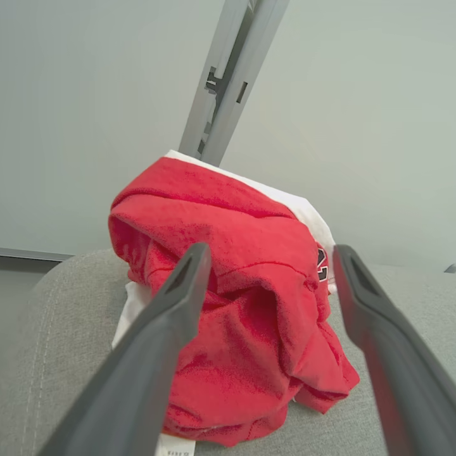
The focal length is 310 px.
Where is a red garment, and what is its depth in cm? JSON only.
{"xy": [263, 358], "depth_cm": 17.1}
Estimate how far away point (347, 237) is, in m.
0.84
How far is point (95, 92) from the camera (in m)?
0.46
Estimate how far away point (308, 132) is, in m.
0.60
